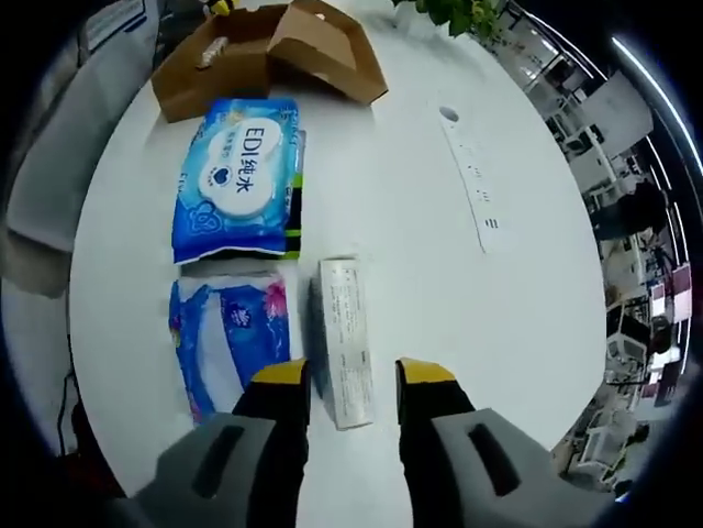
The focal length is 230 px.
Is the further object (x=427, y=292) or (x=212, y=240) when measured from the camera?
(x=427, y=292)

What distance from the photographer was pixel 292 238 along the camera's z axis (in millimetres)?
205

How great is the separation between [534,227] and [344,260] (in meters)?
0.362

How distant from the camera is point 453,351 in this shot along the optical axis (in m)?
0.220

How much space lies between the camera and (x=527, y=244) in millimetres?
292

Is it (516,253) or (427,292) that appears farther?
(516,253)

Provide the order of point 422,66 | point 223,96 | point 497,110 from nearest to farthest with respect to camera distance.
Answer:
1. point 223,96
2. point 422,66
3. point 497,110

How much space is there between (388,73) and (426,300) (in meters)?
0.401

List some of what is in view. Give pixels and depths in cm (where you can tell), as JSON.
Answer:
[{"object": "shoe box", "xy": [270, 56]}, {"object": "blue tissue pack", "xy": [225, 337], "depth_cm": 12.7}, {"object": "white power strip", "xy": [470, 175], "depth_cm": 29.2}, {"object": "long white carton", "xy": [344, 341], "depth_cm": 14.0}]

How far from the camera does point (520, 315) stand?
0.836 feet

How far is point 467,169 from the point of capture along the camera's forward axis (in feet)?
0.962

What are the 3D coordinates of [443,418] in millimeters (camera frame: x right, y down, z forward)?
(29, 51, 58)

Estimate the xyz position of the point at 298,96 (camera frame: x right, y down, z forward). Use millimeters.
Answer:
(-76, -230, 260)

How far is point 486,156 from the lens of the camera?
317 millimetres

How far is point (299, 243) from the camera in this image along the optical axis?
8.07 inches

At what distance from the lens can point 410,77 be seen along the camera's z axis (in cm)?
33.6

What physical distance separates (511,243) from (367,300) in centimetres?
23.7

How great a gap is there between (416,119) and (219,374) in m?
0.386
